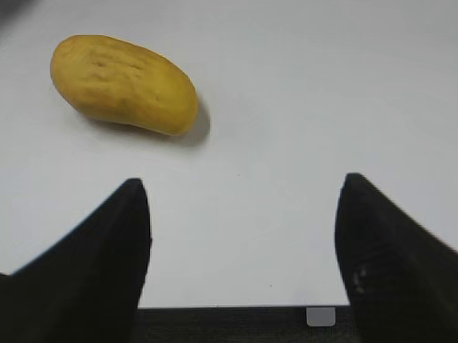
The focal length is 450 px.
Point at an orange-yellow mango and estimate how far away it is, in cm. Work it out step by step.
Position in the image: (124, 84)
Edge pixels: (50, 66), (198, 100)
Apparent size = sqrt((198 - 50)^2 + (100 - 66)^2) = 152 px
Actual size ≈ 10.7 cm
Distance from the camera = focal length * actual size / apparent size = 450 * 10.7 / 152 = 31.7 cm
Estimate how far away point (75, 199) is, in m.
0.319
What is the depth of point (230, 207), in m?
0.317
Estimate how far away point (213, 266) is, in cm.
30.0
